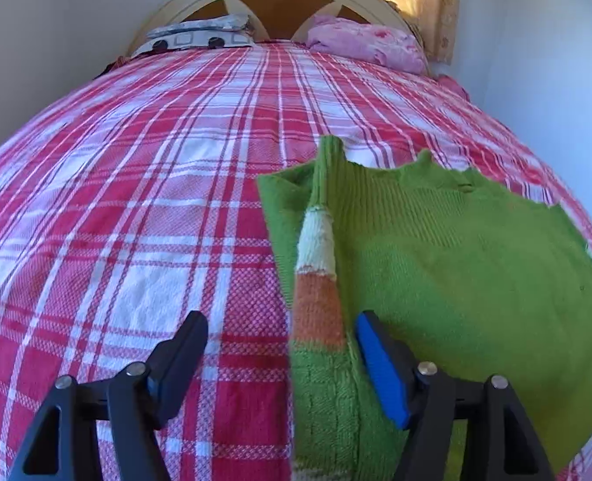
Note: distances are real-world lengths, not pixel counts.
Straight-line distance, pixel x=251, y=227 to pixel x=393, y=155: nineteen centimetres.
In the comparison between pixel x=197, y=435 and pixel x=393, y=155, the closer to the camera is pixel x=197, y=435.
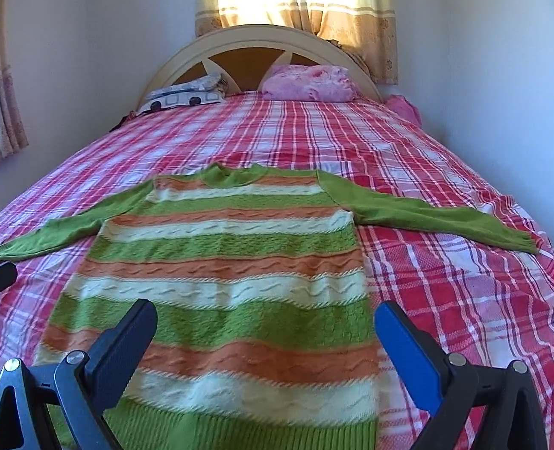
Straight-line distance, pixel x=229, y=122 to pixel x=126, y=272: eighty-three centimetres.
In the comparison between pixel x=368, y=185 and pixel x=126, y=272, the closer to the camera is pixel x=126, y=272.
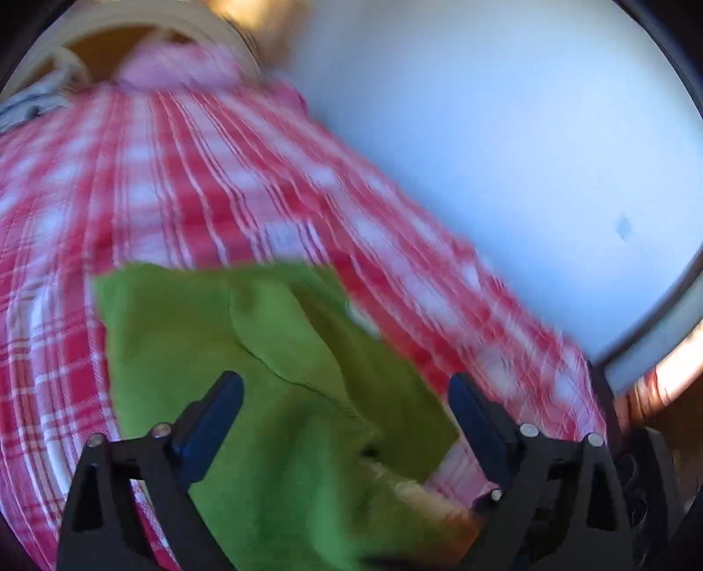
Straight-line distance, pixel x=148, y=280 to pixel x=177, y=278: three centimetres.
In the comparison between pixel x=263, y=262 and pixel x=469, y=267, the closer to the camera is pixel x=263, y=262.
